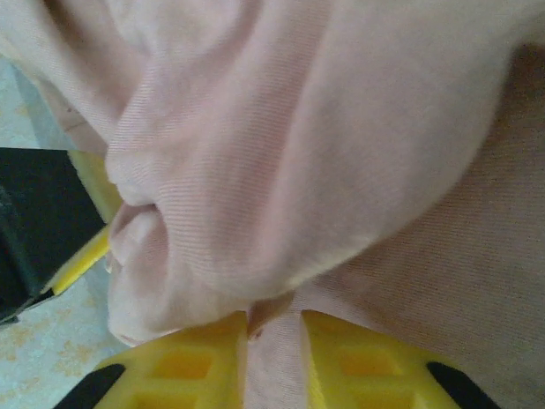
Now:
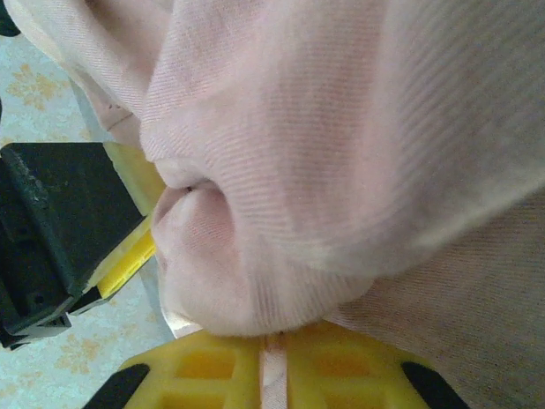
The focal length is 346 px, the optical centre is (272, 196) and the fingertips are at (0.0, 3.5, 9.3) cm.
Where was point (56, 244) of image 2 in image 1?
[20, 249]
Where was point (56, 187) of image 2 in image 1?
[21, 193]
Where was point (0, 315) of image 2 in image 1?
out of view
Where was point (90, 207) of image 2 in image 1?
[54, 213]
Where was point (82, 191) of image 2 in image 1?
[46, 197]
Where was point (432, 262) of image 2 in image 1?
[336, 275]
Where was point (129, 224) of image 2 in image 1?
[90, 230]
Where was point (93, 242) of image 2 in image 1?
[56, 247]
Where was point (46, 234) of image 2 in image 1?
[9, 238]
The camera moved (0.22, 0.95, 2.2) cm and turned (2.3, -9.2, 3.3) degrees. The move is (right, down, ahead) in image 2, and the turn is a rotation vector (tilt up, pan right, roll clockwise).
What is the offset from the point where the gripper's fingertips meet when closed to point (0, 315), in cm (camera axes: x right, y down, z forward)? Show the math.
Same point in image 1: out of view, so can't triangulate
Depth by eye ~ 11.3 cm
Right of the camera = (x - centre x) * depth / focal length = (0 - 272) * 11.3 / 346 = -8.9 cm
Down from the camera = (y - centre y) * depth / focal length = (315 - 196) * 11.3 / 346 = 3.9 cm
Offset = (right, down, depth) - fingertips = (-8.9, 3.9, 11.3) - (0.0, 3.5, 9.3) = (-8.9, 0.4, 2.0) cm
Between the fingers? no
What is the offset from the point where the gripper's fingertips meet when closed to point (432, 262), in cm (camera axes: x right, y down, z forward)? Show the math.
Same point in image 1: (336, 275)
Lens distortion: small
Corrected for the turn = (336, 275) rotated by (-2.3, 9.2, -3.3) degrees = (402, 288)
Shift in x = 402 - 432 = -30 px
Pixels from centre = 402 - 272 = 130 px
Depth = (focal length * move right - pixels from centre * move ahead) / shift = (346 * 0.22 - 130 * 2.2) / (-30) = (76.12 - 286) / (-30) = -209.88 / (-30) = 7.0 cm
Right of the camera = (x - centre x) * depth / focal length = (432 - 272) * 7.0 / 346 = 3.2 cm
Down from the camera = (y - centre y) * depth / focal length = (262 - 196) * 7.0 / 346 = 1.3 cm
Offset = (right, down, depth) - fingertips = (3.2, 1.3, 7.0) - (0.0, 3.5, 9.3) = (3.2, -2.2, -2.3) cm
Between the fingers? no
